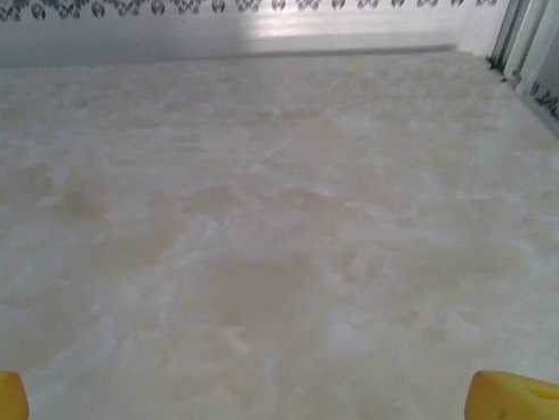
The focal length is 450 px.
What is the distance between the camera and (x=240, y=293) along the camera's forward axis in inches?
8.96

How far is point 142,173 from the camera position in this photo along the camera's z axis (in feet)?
0.995

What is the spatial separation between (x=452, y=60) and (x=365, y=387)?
1.209ft

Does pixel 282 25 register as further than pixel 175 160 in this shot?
Yes

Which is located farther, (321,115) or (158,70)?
(158,70)

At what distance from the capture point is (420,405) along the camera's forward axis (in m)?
0.186

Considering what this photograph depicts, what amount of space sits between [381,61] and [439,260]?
266 millimetres

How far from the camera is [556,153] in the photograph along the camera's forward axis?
0.332m

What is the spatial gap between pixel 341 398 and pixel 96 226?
0.170 meters

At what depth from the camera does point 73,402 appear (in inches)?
7.09

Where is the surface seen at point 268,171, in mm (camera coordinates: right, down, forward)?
(-8, -26, 309)

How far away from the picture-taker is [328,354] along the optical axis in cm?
20.3

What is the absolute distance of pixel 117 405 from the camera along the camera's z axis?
18.0 cm

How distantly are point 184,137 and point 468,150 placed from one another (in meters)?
0.207

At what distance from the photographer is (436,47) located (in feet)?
1.622

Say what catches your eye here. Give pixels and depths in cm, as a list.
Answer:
- metal corner post (520, 4): 46.4 cm

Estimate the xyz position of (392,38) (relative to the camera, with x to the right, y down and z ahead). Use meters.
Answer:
(0.117, -0.178, 0.483)
